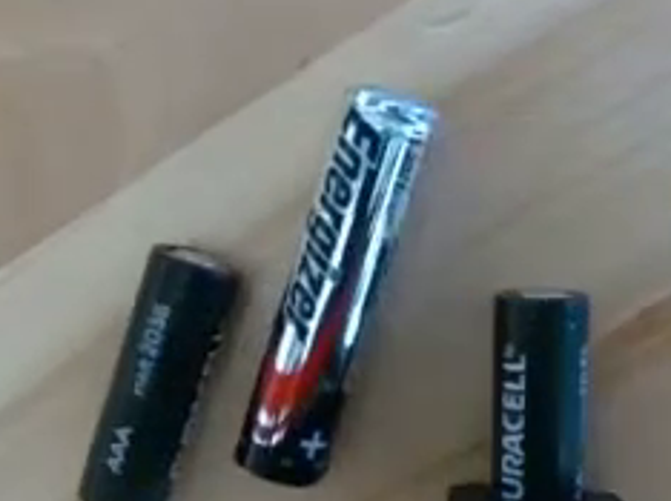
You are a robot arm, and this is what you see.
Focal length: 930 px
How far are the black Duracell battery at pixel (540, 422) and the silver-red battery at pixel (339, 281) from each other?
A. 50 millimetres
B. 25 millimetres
B
